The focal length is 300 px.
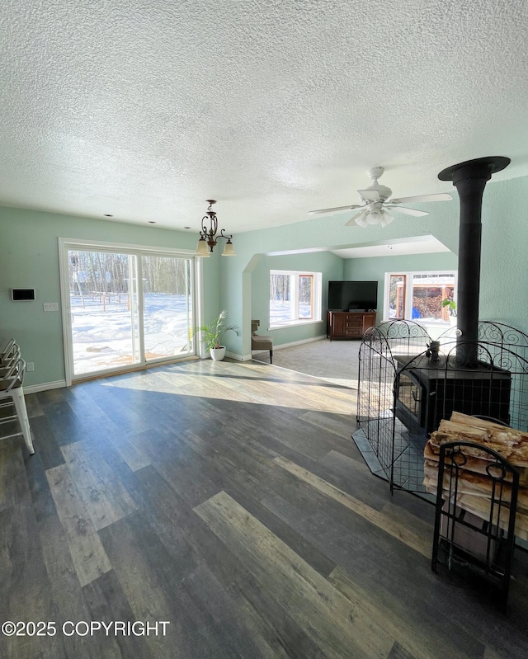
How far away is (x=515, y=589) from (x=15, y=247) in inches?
222

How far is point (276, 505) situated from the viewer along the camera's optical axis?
208 centimetres

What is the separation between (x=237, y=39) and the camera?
1193mm

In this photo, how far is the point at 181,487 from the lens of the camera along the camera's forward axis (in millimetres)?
2262

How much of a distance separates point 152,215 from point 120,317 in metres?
1.81

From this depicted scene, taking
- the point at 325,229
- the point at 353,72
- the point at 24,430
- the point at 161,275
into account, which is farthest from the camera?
the point at 161,275

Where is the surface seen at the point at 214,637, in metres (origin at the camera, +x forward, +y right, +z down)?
(1.31, -0.22, 1.33)

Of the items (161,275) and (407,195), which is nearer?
(407,195)

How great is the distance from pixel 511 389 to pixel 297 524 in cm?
236

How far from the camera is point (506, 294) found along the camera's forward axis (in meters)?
2.83

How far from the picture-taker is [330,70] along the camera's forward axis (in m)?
1.37

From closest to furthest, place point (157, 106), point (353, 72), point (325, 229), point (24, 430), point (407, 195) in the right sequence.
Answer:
point (353, 72), point (157, 106), point (24, 430), point (407, 195), point (325, 229)

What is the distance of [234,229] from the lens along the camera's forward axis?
5.42 m

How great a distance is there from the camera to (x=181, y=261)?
5816 mm

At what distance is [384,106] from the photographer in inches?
64.9

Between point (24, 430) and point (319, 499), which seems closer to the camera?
point (319, 499)

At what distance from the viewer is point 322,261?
8727 millimetres

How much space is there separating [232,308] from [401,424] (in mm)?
3794

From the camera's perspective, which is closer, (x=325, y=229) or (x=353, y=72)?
(x=353, y=72)

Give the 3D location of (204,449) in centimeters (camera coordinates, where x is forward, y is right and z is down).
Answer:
(279, -55, 110)

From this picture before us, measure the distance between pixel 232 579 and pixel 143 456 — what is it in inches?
56.5

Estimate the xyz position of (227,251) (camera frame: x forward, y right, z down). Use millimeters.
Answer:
(3902, -473, -999)

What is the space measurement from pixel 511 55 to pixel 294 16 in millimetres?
949
